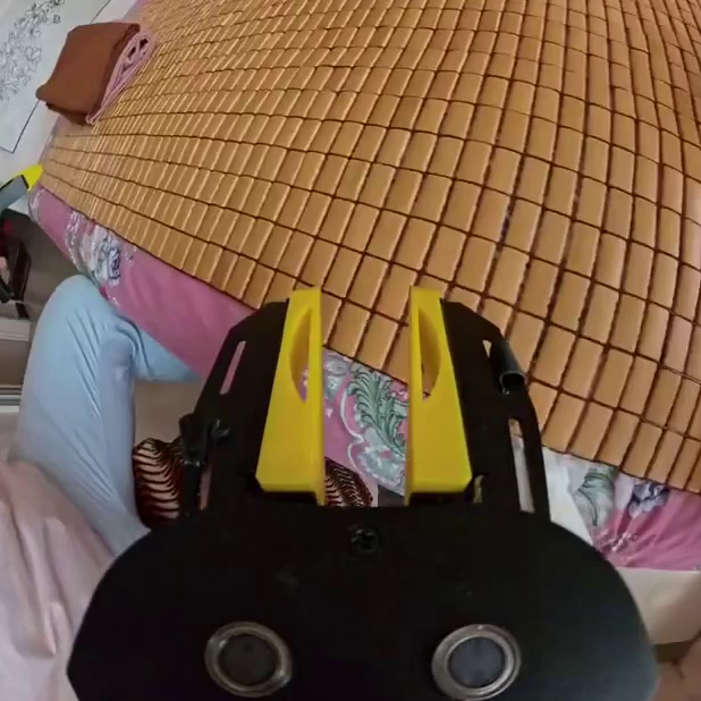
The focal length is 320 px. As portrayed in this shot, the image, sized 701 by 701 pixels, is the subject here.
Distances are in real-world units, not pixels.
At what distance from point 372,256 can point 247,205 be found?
135 mm

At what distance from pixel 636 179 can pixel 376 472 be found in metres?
0.292

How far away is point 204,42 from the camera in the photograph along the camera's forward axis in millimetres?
317

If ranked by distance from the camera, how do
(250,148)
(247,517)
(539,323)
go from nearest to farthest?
(247,517)
(539,323)
(250,148)

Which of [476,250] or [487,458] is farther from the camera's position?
[476,250]

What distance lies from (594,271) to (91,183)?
0.689 meters

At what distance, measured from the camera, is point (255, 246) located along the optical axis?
258mm

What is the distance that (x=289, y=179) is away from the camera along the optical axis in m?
0.249

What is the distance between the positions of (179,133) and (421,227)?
0.344 meters

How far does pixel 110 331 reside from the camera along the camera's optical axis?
1.295 feet

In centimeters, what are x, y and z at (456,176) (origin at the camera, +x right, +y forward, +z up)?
(7.8, 19.9, 12.4)

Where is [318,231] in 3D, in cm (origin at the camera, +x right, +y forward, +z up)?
(-2.7, 23.9, 9.3)

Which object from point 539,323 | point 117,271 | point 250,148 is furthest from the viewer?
point 117,271

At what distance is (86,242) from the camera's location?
1.243ft

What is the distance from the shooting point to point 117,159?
36.0 centimetres

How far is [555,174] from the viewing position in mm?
173

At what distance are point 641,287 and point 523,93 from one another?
0.179 meters

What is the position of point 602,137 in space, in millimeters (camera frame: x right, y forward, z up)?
(194, 156, 152)

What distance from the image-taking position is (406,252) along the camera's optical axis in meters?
0.214

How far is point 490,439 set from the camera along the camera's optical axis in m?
0.068

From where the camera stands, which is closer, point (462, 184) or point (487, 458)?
point (487, 458)

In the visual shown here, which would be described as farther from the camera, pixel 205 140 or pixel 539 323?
pixel 205 140

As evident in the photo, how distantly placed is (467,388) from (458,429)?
0.013m
